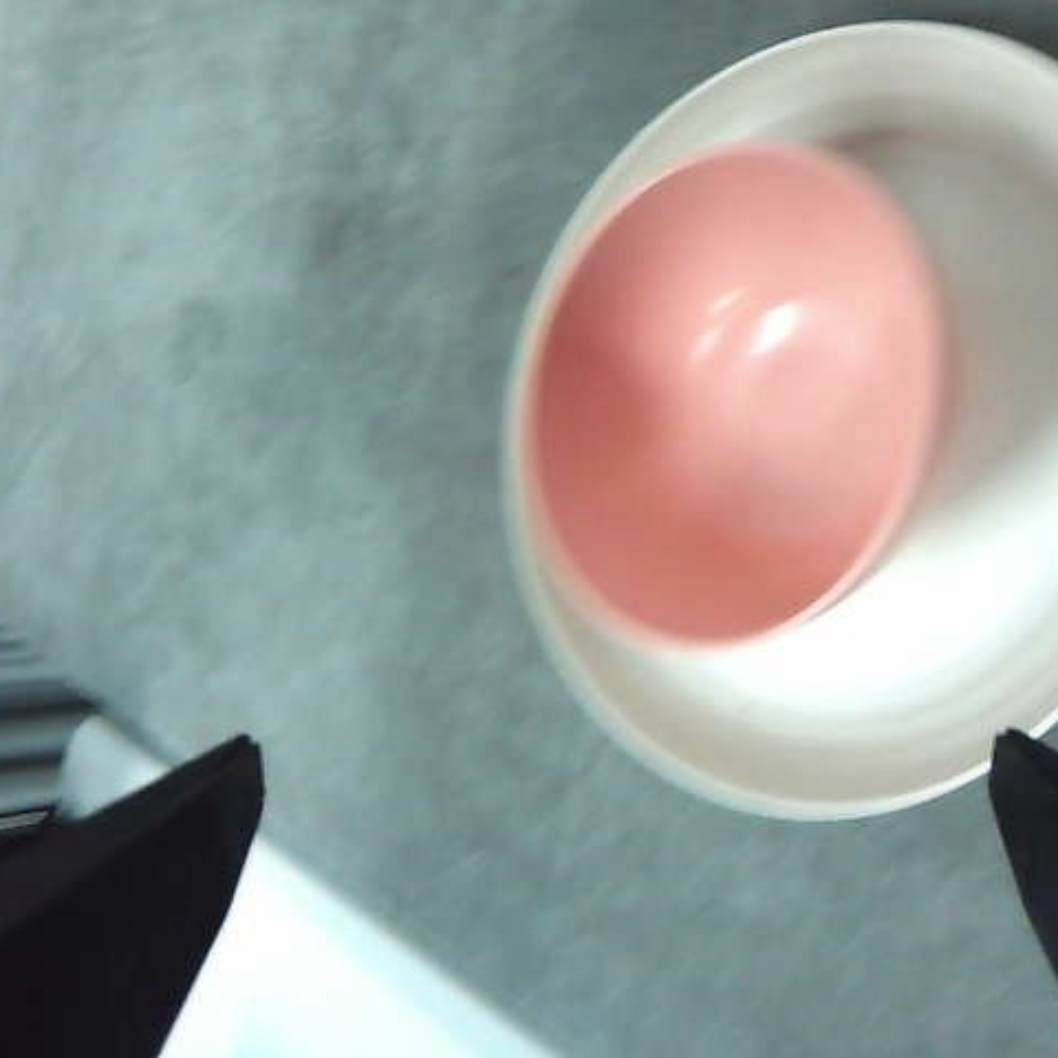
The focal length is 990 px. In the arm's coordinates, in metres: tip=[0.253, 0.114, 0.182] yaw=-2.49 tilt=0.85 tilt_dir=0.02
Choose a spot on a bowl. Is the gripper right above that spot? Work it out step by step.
Bowl: at (737, 364)
Where the gripper would land: (1048, 702)
Offset right in the image ≈ -0.088 m
Offset up in the image ≈ 0.094 m
Image right, in the arm's axes = (cos(yaw), sin(yaw)) = (cos(-2.49), sin(-2.49)) = (-0.795, -0.606)
Image up, in the arm's axes = (-sin(yaw), cos(yaw)) = (0.606, -0.795)
Move = offset right * image right + offset up * image up = -0.088 * (-0.795, -0.606) + 0.094 * (0.606, -0.795) = (0.127, -0.021) m
New position = tip + move = (0.253, 0.114) + (0.127, -0.021) = (0.380, 0.093) m
Distance to move = sqrt(0.127^2 + (-0.021)^2) = 0.129 m
Lined up (within 0.02 m)? 0.129 >= 0.02, so no
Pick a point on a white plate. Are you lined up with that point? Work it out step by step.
White plate: at (1032, 560)
Where the gripper would land: (1048, 702)
Offset right in the image ≈ -0.007 m
Offset up in the image ≈ 0.033 m
Image right, in the arm's axes = (cos(yaw), sin(yaw)) = (cos(-2.49), sin(-2.49)) = (-0.795, -0.606)
Image up, in the arm's axes = (-sin(yaw), cos(yaw)) = (0.606, -0.795)
Move = offset right * image right + offset up * image up = -0.007 * (-0.795, -0.606) + 0.033 * (0.606, -0.795) = (0.026, -0.022) m
New position = tip + move = (0.253, 0.114) + (0.026, -0.022) = (0.279, 0.092) m
Distance to move = sqrt(0.026^2 + (-0.022)^2) = 0.034 m
Lined up (within 0.02 m)? 0.034 >= 0.02, so no
